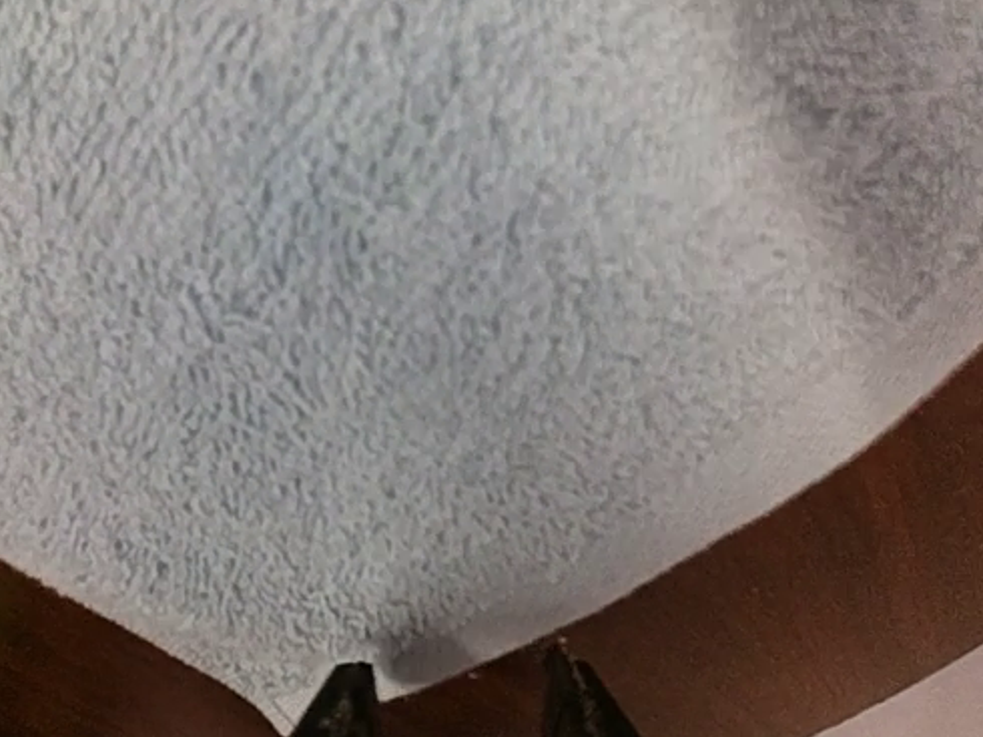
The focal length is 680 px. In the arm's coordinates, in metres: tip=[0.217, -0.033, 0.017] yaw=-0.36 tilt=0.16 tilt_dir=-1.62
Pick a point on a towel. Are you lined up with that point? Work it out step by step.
Towel: pixel (342, 254)
Going straight down, the gripper lands at: (457, 631)
Offset right in the image ≈ -0.010 m
Offset up in the image ≈ 0.067 m
Image right, in the arm's axes = (cos(yaw), sin(yaw)) = (cos(-0.36), sin(-0.36)) = (0.936, -0.352)
Image up, in the arm's axes = (-sin(yaw), cos(yaw)) = (0.352, 0.936)
Move = offset right × image right + offset up × image up = -0.010 × (0.936, -0.352) + 0.067 × (0.352, 0.936) = (0.014, 0.066) m
Target = tip + move = (0.217, -0.033) + (0.014, 0.066) = (0.231, 0.033) m
Distance to move = √(0.014² + 0.066²) = 0.067 m
Lined up (within 0.02 m)? 0.067 ≥ 0.02, so no
